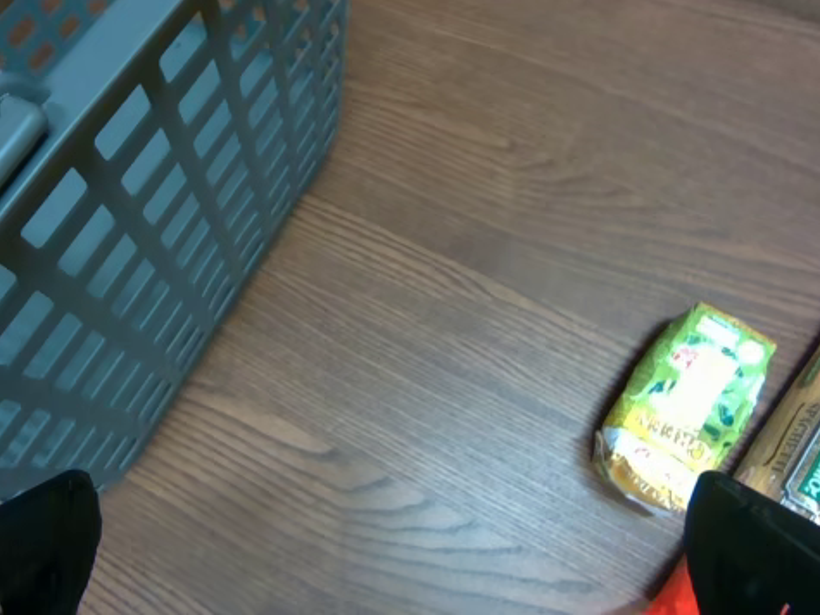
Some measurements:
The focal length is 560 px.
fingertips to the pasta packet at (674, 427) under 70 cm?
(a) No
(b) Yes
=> (b) Yes
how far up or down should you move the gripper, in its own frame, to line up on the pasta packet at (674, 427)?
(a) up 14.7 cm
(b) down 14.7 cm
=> (b) down 14.7 cm
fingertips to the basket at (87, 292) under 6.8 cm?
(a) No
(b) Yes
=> (a) No
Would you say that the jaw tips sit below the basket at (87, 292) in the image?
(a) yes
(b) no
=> (a) yes
